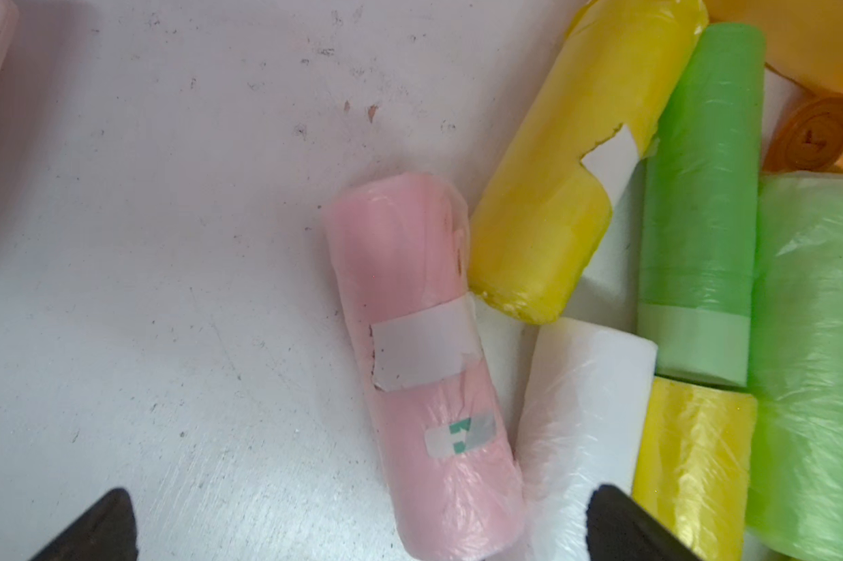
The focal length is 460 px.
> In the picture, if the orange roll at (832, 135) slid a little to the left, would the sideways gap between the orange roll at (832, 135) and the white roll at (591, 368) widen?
no
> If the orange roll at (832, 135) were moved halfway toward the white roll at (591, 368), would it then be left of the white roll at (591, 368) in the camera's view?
no
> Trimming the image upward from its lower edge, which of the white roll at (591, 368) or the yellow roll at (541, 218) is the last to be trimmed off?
the yellow roll
